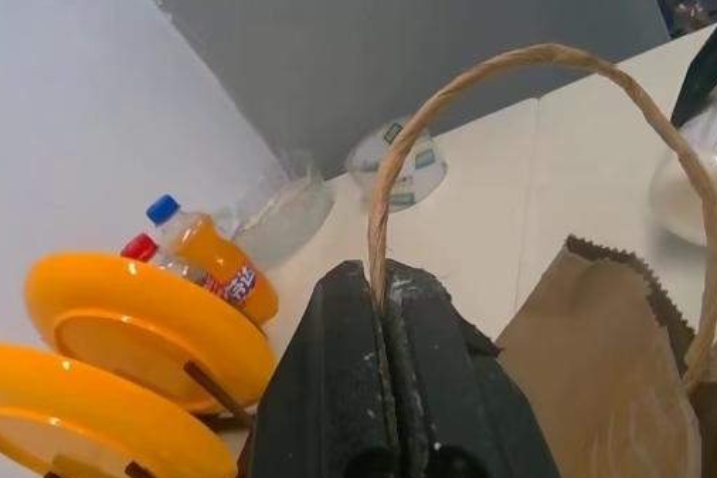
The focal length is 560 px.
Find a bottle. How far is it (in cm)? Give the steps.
Position in the image: (189, 234)
Edge pixels: (151, 207), (277, 303)
Size in the image = √((277 - 151)² + (303 - 207)²) = 158 px
Physical size ≈ 15.7 cm
Depth = focal length × physical size / size in the image = 560 × 15.7 / 158 = 55.6 cm
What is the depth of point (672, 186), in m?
0.292
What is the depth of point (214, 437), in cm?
32.0
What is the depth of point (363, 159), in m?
0.579
